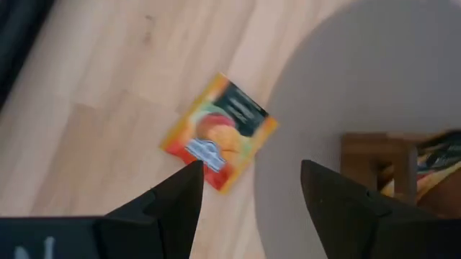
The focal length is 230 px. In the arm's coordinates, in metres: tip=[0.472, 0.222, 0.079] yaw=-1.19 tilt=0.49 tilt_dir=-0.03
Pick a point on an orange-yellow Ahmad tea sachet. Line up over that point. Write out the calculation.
Orange-yellow Ahmad tea sachet: pixel (218, 135)
Where the gripper would land: (225, 164)
Gap right in the image ≈ -0.006 m
Gap up in the image ≈ 0.023 m
Image right, in the arm's axes = (cos(yaw), sin(yaw)) = (cos(-1.19), sin(-1.19)) = (0.372, -0.928)
Image up, in the arm's axes = (-sin(yaw), cos(yaw)) = (0.928, 0.372)
Move = gap right × image right + gap up × image up = -0.006 × (0.372, -0.928) + 0.023 × (0.928, 0.372) = (0.019, 0.014) m
New position = tip + move = (0.472, 0.222) + (0.019, 0.014) = (0.491, 0.236) m
Distance to move = √(0.019² + 0.014²) = 0.024 m
Already lined up (within 0.02 m)? 0.024 ≥ 0.02, so no
